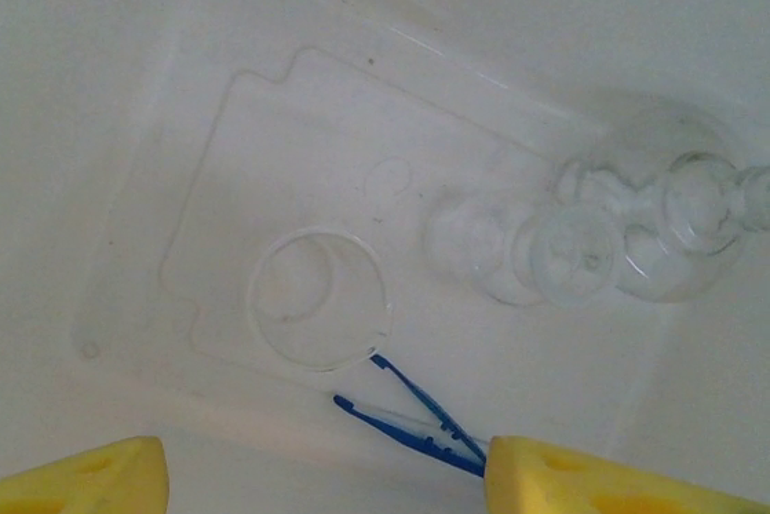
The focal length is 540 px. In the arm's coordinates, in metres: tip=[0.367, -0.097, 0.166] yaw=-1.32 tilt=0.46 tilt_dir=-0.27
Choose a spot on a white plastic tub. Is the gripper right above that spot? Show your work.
White plastic tub: pixel (98, 86)
Where the gripper would land: (242, 325)
Gap right in the picture ≈ -0.056 m
Gap up in the picture ≈ 0.097 m
Picture right, in the arm's axes = (cos(yaw), sin(yaw)) = (cos(-1.32), sin(-1.32)) = (0.248, -0.969)
Picture up, in the arm's axes = (-sin(yaw), cos(yaw)) = (0.969, 0.248)
Move = gap right · picture right + gap up · picture up = -0.056 · (0.248, -0.969) + 0.097 · (0.969, 0.248) = (0.080, 0.078) m
New position = tip + move = (0.367, -0.097) + (0.080, 0.078) = (0.447, -0.019) m
Distance to move = √(0.080² + 0.078²) = 0.112 m
Lined up (within 0.02 m)? 0.112 ≥ 0.02, so no
